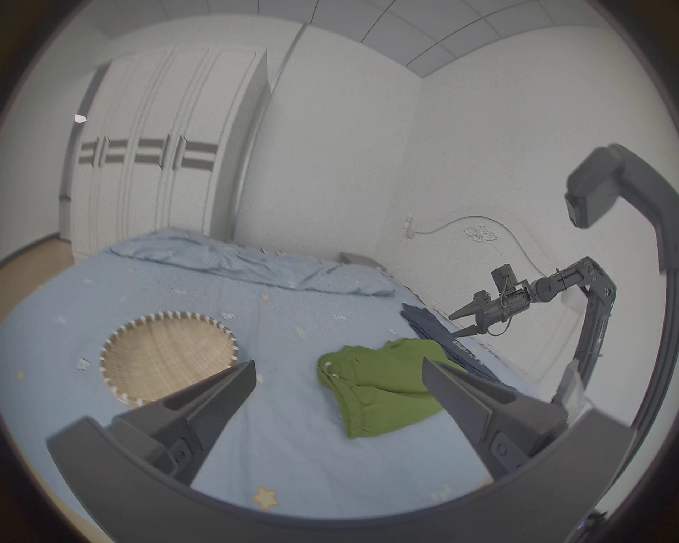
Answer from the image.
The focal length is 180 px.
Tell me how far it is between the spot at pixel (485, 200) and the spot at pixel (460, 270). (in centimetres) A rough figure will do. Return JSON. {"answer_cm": 46}
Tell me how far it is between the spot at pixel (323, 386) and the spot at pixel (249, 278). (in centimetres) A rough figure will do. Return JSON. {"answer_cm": 59}
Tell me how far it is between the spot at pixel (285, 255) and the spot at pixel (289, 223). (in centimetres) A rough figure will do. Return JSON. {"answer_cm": 76}
